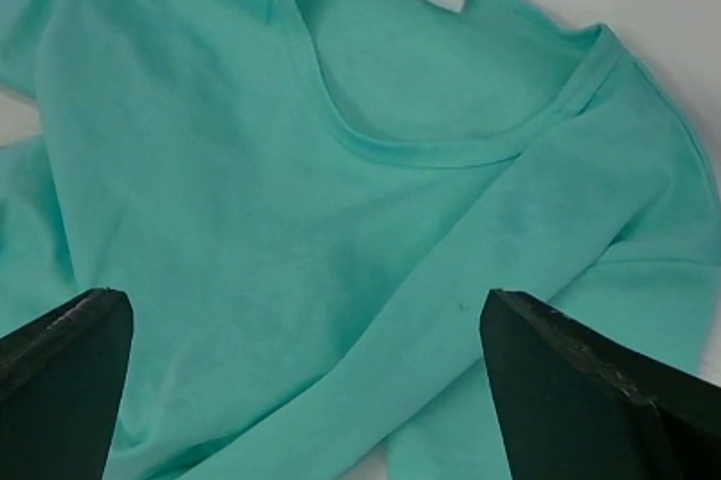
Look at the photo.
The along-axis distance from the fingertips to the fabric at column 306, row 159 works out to 0.200 m.
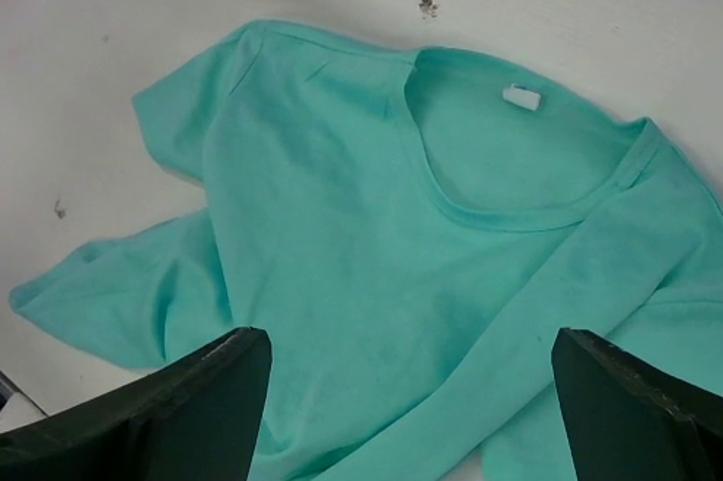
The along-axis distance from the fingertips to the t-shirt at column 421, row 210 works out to 0.216 m.
